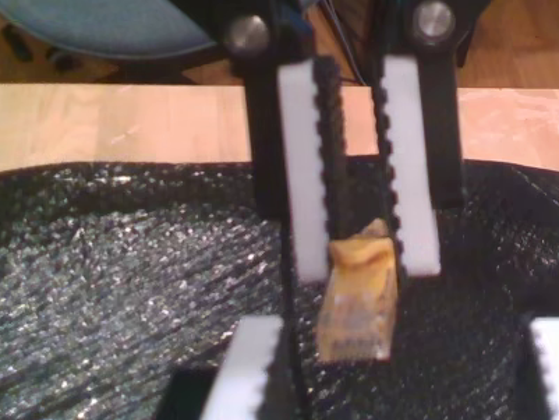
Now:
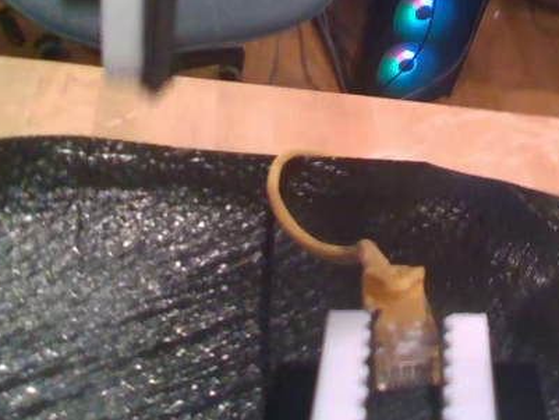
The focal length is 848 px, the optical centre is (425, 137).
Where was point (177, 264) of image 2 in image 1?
[183, 283]
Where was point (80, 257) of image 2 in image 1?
[87, 285]
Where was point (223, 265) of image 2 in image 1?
[229, 279]
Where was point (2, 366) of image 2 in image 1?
[20, 402]
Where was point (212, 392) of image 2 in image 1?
hidden
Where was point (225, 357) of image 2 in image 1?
hidden
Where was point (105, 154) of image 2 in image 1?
[104, 178]
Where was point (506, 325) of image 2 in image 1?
[517, 311]
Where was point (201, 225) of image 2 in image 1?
[204, 241]
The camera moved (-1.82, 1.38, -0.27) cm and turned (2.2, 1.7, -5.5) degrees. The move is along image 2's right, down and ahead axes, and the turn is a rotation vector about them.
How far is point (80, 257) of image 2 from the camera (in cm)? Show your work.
In image 1: (87, 285)
Lens distortion: small
Without the rotation = (87, 285) rotated by (-2.2, -1.7, 5.5) degrees = (41, 286)
Shift in x = 41 - 80 = -39 px
Pixels from centre = 41 - 425 = -384 px
Depth = (focal length * move right - pixels from centre * move ahead) / shift = (848 * (-1.82) - (-384) * (-0.27)) / (-39) = (-1543.36 - 103.68) / (-39) = -1647.04 / (-39) = 42.2 cm
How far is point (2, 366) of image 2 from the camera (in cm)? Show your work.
In image 1: (20, 402)
Lens distortion: small
Without the rotation = (20, 402) rotated by (-2.2, -1.7, 5.5) degrees = (-42, 400)
Shift in x = -42 - 2 = -44 px
Pixels from centre = -42 - 425 = -467 px
Depth = (focal length * move right - pixels from centre * move ahead) / shift = (848 * (-1.82) - (-467) * (-0.27)) / (-44) = (-1543.36 - 126.09) / (-44) = -1669.45 / (-44) = 37.9 cm
